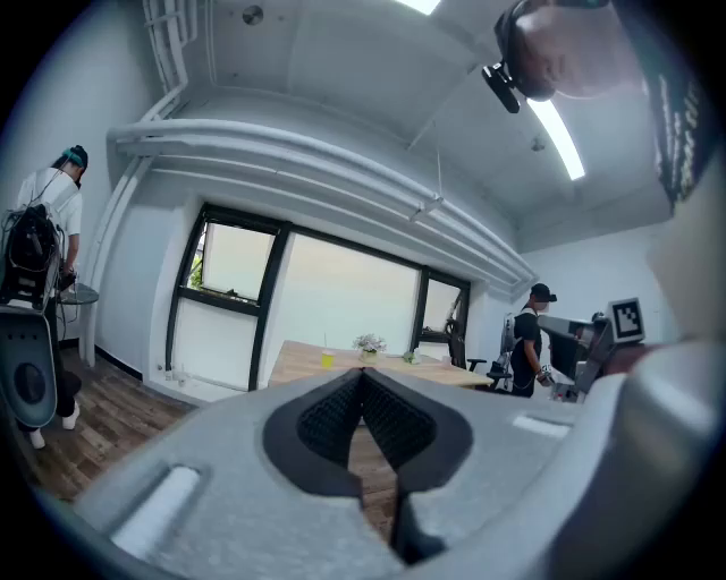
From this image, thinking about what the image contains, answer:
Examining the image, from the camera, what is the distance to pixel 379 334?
1897mm

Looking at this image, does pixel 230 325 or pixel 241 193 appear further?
pixel 230 325

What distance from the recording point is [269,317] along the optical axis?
59.47 inches

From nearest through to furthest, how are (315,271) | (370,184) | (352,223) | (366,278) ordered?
(370,184), (352,223), (315,271), (366,278)

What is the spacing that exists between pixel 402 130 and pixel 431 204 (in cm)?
128.0

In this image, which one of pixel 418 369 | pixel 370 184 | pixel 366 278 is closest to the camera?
pixel 418 369

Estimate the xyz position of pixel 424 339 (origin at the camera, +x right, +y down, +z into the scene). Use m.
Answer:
(0.771, 0.648, 2.050)

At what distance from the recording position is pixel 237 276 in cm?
150.8

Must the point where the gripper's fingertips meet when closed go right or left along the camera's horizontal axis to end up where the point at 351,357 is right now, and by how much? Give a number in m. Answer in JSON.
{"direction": "left", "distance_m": 0.097}

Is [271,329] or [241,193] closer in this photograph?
[241,193]

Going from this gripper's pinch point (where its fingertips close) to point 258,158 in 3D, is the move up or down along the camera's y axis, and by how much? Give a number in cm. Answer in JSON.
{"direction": "up", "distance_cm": 100.6}

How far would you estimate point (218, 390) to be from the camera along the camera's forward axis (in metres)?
1.216

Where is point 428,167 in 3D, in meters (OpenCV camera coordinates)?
(0.806, -1.516, 1.811)

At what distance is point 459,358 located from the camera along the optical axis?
1338 millimetres

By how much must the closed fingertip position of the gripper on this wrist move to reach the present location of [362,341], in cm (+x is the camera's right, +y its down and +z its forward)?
(-1.6, 31.3, 103.0)

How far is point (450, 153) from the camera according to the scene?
1.763m

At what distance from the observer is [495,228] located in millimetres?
2254

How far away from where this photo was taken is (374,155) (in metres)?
1.544

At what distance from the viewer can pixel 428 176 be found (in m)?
1.792

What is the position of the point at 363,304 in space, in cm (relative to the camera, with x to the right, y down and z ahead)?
(-0.1, 17.6, 185.2)

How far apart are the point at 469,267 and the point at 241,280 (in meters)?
2.686

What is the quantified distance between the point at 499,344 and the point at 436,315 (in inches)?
51.31

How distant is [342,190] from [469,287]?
223.9 cm

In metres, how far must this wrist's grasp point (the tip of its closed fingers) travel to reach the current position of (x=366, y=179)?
1.403

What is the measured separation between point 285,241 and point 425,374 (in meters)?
1.604

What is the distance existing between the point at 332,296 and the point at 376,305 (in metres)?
0.495

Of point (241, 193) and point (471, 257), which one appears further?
point (471, 257)
